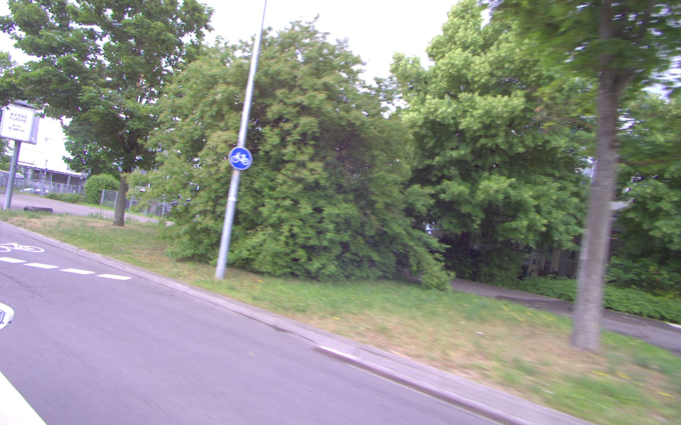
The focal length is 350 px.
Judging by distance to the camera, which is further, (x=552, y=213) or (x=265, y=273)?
(x=552, y=213)

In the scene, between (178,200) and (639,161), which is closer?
(639,161)

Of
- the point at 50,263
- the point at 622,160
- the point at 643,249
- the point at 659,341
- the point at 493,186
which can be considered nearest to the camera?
the point at 622,160

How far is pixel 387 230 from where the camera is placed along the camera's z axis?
28.0 feet

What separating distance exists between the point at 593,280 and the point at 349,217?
14.7 ft

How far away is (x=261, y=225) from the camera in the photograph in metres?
8.02

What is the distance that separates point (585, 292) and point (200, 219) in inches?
276

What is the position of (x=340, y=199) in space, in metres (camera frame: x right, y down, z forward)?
(-0.03, -0.48, 7.58)

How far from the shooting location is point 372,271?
9026mm

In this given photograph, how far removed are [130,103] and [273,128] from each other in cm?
486

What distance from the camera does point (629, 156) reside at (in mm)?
5420

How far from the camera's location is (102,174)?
1309 inches

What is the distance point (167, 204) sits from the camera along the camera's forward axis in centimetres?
881

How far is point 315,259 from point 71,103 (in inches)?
383

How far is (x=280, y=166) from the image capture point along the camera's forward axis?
8276 millimetres

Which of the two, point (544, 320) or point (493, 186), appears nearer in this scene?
point (544, 320)

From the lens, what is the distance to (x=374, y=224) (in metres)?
8.43

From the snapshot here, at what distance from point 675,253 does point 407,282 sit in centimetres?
994

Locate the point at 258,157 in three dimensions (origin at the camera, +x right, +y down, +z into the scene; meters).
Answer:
(-1.89, -1.41, 7.92)

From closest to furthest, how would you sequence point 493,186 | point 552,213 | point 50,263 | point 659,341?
point 50,263
point 659,341
point 493,186
point 552,213

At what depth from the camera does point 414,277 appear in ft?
33.5

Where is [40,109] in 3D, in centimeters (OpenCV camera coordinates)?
(-1054, -379, 1224)

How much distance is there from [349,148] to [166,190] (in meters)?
4.43
